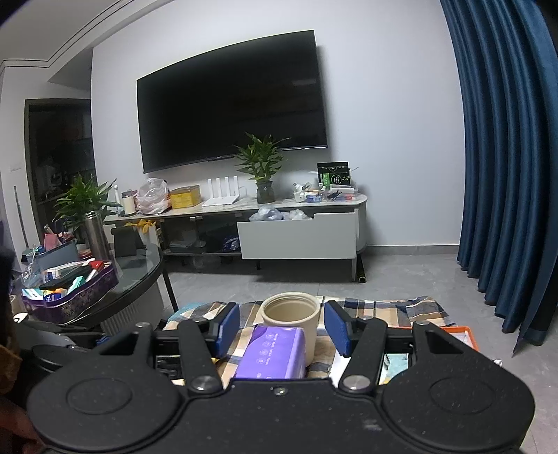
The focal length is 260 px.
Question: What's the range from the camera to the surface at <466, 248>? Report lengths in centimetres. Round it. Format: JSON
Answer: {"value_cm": 127}

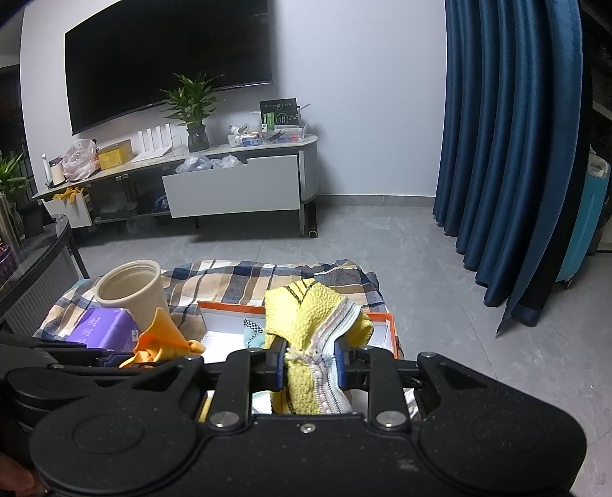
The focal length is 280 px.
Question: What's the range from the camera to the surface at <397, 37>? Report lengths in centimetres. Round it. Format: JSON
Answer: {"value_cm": 104}

